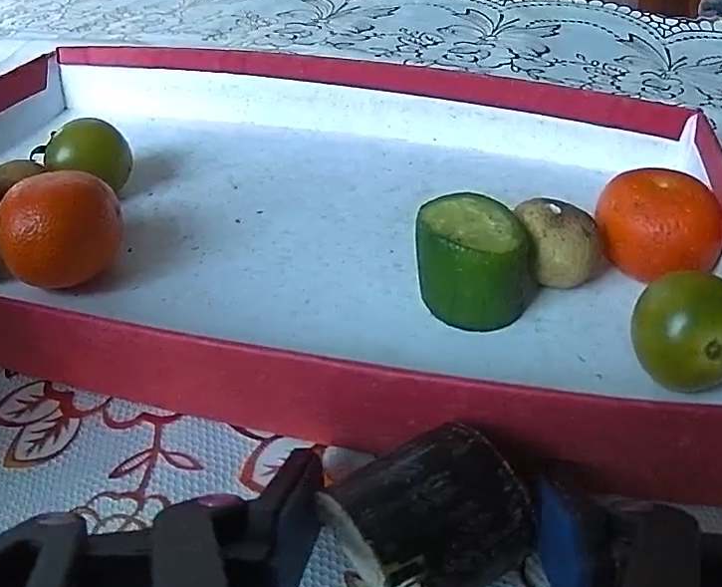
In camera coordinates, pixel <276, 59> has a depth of 321 mm.
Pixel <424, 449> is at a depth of 139 mm.
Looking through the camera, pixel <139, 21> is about 505 mm away.
